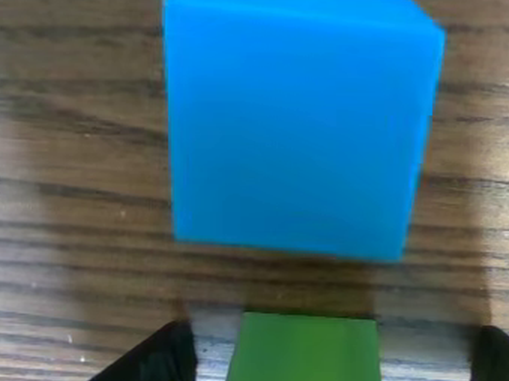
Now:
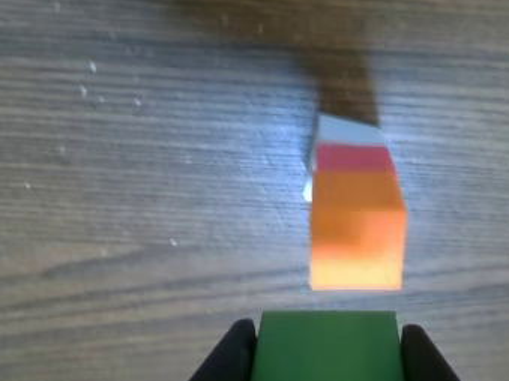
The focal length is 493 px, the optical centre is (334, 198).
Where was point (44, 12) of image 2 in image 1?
out of view
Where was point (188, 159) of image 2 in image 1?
out of view
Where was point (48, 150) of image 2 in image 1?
out of view
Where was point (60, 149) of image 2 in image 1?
out of view
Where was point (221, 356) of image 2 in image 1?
on the gripper
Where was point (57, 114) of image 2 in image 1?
out of view
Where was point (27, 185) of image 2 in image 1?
out of view
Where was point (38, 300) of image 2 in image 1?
out of view
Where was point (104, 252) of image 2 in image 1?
out of view
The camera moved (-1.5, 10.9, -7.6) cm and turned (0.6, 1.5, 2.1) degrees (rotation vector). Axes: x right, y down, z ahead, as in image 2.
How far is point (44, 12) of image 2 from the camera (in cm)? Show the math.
Match in image 1: out of view, so can't triangulate
Depth by eye ≈ 17.5 cm
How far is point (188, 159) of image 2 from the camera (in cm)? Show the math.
Match in image 1: out of view, so can't triangulate
Depth by eye ≈ 20.2 cm
